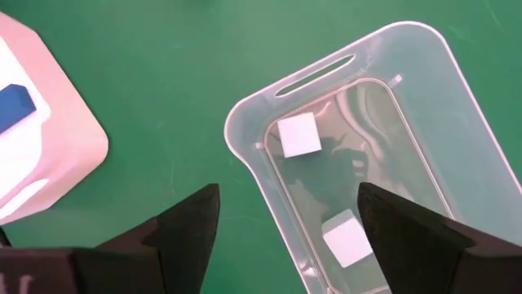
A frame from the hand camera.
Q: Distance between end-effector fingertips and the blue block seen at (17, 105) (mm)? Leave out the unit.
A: 329
